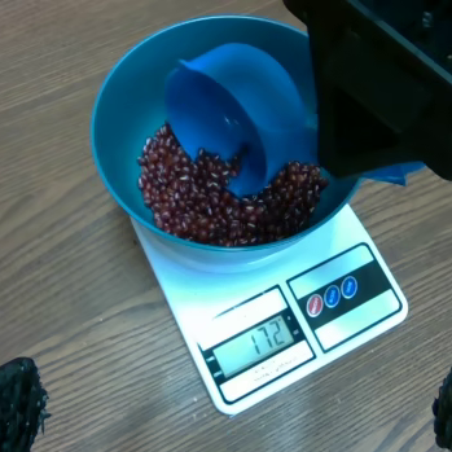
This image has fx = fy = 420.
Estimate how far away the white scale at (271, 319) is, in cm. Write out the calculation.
Physical size ≈ 15.2 cm
Edge pixels: (176, 322), (364, 228)
Apparent size = √((364 − 176)² + (322 − 228)²) = 210 px
Depth = focal length × physical size ÷ apparent size = 420 × 15.2 ÷ 210 = 30.4 cm
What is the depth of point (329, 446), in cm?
27.7
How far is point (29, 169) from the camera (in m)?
0.347
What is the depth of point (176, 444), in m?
0.273
